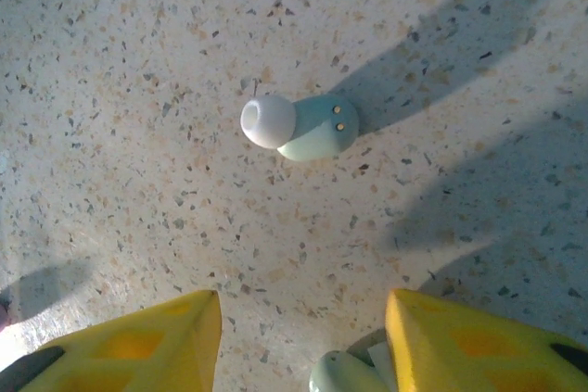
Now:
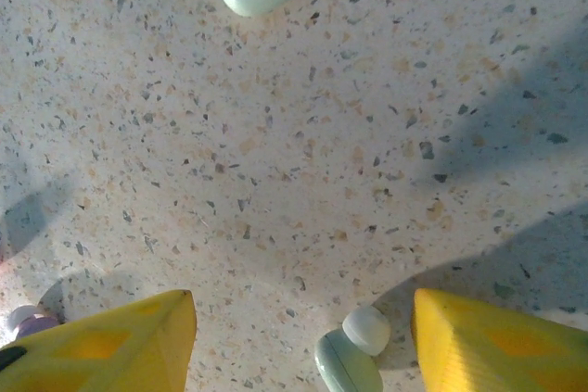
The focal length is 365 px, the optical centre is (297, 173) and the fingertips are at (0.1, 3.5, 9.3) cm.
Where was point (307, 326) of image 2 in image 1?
out of view
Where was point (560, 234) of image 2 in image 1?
out of view
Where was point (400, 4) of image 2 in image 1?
[452, 176]
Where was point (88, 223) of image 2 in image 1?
[103, 309]
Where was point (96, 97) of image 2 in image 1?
[129, 191]
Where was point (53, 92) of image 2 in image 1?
[86, 176]
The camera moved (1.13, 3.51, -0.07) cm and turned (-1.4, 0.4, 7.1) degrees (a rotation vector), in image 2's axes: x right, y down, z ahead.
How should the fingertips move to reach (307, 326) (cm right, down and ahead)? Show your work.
In image 1: out of view, so can't triangulate
Estimated depth ≈ 10.9 cm
Right of the camera = (x - centre x) · depth / focal length = (307 - 297) · 10.9 / 365 = 0.3 cm
Down from the camera = (y - centre y) · depth / focal length = (326 - 173) · 10.9 / 365 = 4.6 cm
From the fingertips = (right, down, depth) - fingertips = (0.3, 4.6, 10.9) - (0.1, 3.5, 9.3) = (0.2, 1.1, 1.6) cm
If I closed now, would that point be between the fingertips? maybe
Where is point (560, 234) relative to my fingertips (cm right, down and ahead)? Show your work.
In image 1: out of view, so can't triangulate
Estimated depth ≈ 8.5 cm
Right of the camera = (x - centre x) · depth / focal length = (560 - 297) · 8.5 / 365 = 6.1 cm
Down from the camera = (y - centre y) · depth / focal length = (234 - 173) · 8.5 / 365 = 1.4 cm
From the fingertips = (right, down, depth) - fingertips = (6.1, 1.4, 8.5) - (0.1, 3.5, 9.3) = (6.0, -2.1, -0.8) cm
If I closed now, would that point be between the fingertips? no
